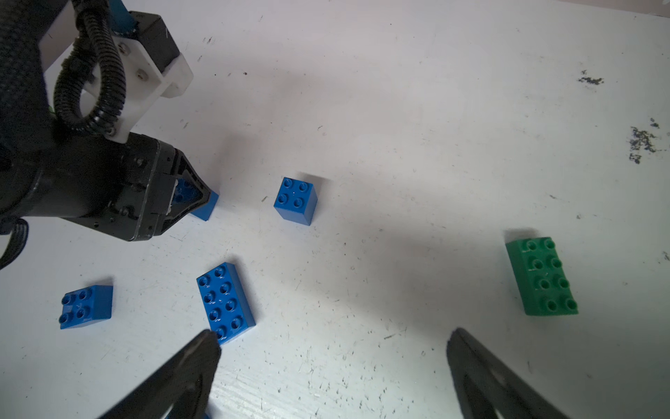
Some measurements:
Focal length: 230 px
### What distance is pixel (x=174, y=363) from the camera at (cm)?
7.4 centimeters

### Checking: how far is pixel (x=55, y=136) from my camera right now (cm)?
12.6 centimeters

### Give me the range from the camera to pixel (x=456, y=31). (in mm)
347 millimeters

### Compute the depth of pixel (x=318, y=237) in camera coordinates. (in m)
0.257 meters

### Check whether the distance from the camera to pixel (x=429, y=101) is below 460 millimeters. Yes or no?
yes

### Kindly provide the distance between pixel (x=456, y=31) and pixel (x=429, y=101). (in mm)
132 millimeters

